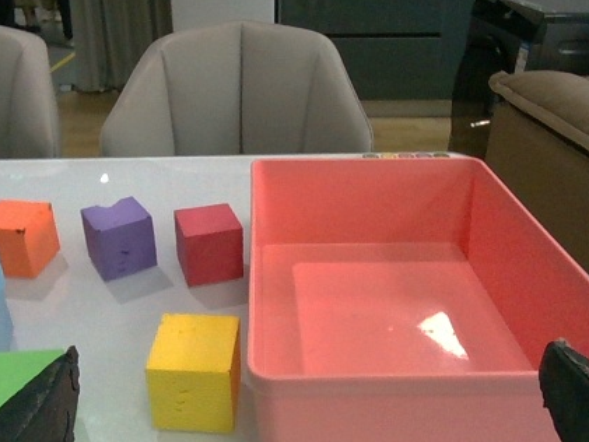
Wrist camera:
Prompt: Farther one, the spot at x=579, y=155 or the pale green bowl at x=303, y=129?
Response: Not in the image.

